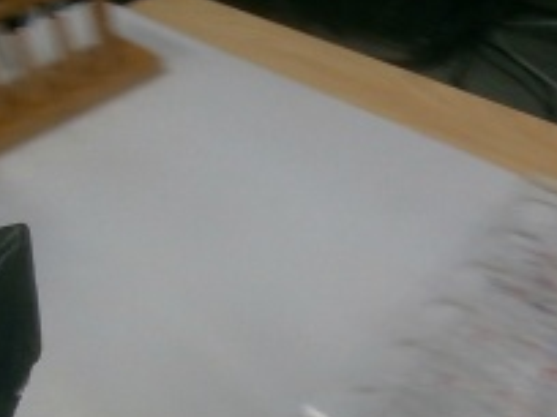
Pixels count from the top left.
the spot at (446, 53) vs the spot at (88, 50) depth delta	1.251 m
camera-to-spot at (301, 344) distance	0.287 m
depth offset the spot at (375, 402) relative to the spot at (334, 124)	-0.162 m
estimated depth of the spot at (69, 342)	0.294 m
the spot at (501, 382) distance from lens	0.264 m
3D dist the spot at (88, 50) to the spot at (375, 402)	0.370 m
